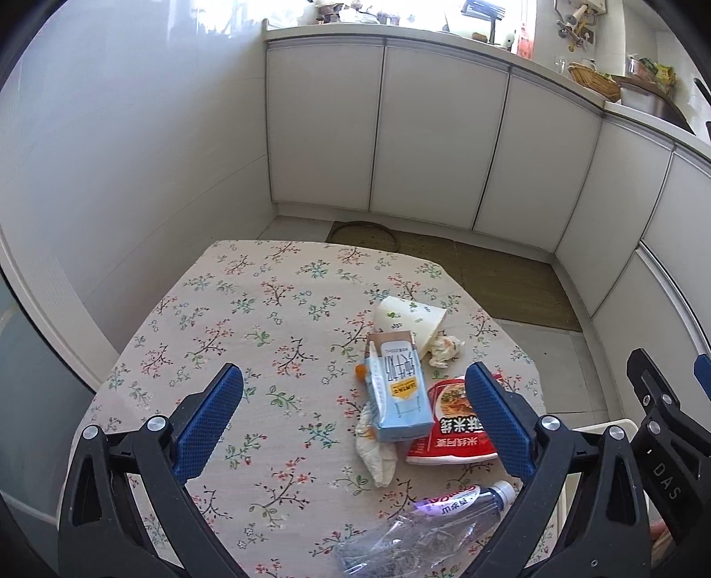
- Roughly how far is the floral-cloth table located at (249, 311) from the light blue carton located at (397, 391) in the actual scene? Use a full sentence.
- In the real scene, the floral-cloth table located at (249, 311) and the light blue carton located at (397, 391) are separated by 235 mm, point to point.
- Can you estimate how far the white wipe located at (377, 458) is from the spot at pixel (160, 155)? Use a full sentence.
- Taking depth into account, the spot at pixel (160, 155) and the white wipe located at (377, 458) are 652 mm apart.
- What's the distance to the crumpled tissue located at (444, 349) from the camera position? Use a full sentence.
- The scene depth at the crumpled tissue located at (444, 349) is 323 mm.
- Can you tell if the red food packet located at (453, 431) is more than 500 mm away from the camera? (yes/no)
- No
- Distance, the crumpled tissue located at (444, 349) to the tipped paper cup located at (411, 318)? Use a full sentence.
- Measured in 3D, the distance from the crumpled tissue located at (444, 349) to the tipped paper cup located at (411, 318) is 58 mm.
- Could you check if the white wipe located at (377, 458) is closer to the camera than 500 mm? (yes/no)
- Yes
